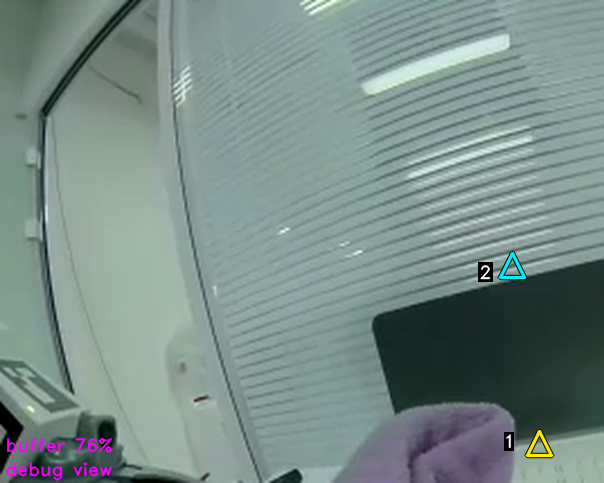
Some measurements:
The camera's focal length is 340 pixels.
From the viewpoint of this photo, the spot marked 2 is 45.9 centimeters away.
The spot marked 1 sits 34.8 centimeters from the camera.
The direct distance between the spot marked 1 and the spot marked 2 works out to 27.8 centimeters.
